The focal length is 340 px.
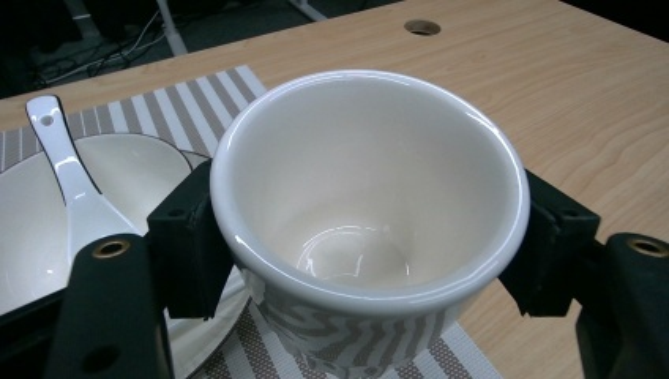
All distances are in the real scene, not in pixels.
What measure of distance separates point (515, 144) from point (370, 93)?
266 millimetres

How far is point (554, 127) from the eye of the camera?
0.332 meters

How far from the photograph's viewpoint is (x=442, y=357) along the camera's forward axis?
195 millimetres

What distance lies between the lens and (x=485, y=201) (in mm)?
88

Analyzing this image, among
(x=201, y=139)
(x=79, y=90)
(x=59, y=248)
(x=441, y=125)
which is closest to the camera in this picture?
(x=441, y=125)

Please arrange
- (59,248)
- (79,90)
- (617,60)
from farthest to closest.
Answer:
(617,60), (79,90), (59,248)

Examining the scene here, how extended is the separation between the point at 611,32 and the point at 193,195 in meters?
0.614

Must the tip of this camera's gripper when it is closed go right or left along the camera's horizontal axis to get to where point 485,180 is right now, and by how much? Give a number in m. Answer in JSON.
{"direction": "right", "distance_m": 0.034}

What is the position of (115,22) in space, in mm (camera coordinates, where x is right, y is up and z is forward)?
(-1141, 870, 1771)

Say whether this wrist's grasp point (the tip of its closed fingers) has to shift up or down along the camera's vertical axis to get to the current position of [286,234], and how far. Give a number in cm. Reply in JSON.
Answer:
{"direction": "down", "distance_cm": 2.0}

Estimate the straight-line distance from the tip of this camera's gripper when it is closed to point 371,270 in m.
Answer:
0.037

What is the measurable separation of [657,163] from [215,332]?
383mm

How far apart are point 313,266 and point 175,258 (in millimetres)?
59

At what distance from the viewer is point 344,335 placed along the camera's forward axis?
2.71 inches

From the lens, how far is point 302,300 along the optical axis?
61mm

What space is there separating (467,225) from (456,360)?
0.452 feet

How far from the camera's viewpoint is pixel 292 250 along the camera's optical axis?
0.402ft

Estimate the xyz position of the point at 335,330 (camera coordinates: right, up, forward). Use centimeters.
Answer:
(0.0, -2.8, 6.8)

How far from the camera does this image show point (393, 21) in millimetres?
479

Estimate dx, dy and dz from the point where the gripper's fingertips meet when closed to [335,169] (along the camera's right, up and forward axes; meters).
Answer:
(-0.005, 0.002, 0.008)

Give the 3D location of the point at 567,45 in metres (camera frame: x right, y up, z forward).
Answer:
(0.304, 0.190, 0.445)

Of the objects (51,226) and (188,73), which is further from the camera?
(188,73)

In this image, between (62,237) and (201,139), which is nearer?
(62,237)

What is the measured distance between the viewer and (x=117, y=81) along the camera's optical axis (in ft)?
1.221

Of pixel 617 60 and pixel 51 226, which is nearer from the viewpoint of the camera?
pixel 51 226

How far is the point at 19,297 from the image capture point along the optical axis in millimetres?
171

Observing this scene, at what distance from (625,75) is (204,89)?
1.584 feet
